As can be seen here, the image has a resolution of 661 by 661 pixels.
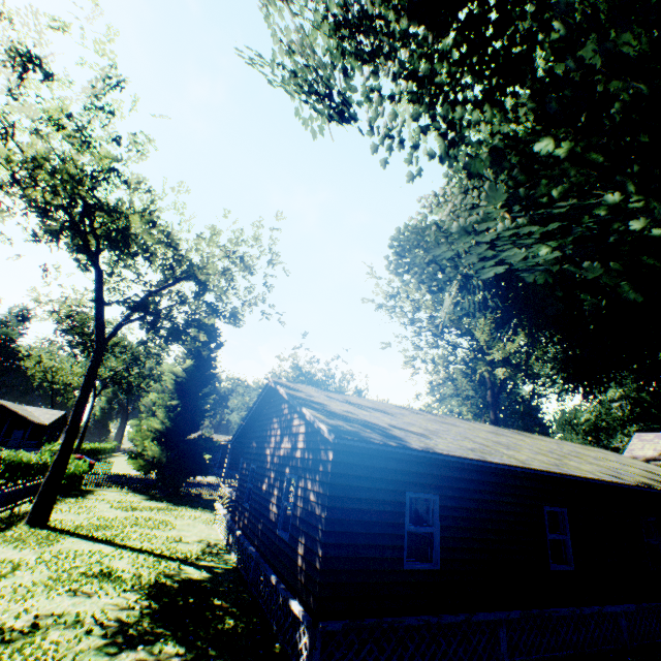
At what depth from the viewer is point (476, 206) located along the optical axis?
13.6m

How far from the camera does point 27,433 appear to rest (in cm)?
4297

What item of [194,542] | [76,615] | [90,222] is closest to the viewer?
[76,615]

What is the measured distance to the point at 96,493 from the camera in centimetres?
2405

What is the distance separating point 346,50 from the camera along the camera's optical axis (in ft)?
23.2

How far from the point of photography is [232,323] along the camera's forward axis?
21.3 meters

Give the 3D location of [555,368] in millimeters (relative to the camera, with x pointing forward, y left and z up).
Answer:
(15383, -10456, -1755)

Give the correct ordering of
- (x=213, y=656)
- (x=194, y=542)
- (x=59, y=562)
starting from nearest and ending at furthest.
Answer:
(x=213, y=656), (x=59, y=562), (x=194, y=542)

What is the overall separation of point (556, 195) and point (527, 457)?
7425 mm

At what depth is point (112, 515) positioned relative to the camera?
1778cm

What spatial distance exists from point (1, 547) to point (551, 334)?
70.7 feet

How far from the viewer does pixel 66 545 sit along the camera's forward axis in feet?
40.2

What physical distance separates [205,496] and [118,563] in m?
19.4

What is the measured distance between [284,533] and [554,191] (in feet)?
33.2

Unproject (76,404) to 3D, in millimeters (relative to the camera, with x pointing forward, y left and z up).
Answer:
(16094, 12347, -3596)

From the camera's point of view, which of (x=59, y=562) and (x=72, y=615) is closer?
(x=72, y=615)

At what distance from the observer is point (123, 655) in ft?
21.4

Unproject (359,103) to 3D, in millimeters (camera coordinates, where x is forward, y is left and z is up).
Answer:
(9672, -861, 6634)

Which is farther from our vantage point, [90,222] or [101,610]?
[90,222]

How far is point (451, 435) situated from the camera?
33.2ft

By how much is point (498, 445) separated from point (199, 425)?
24573 millimetres

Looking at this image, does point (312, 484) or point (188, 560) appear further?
point (188, 560)

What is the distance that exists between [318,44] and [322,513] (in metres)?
12.2
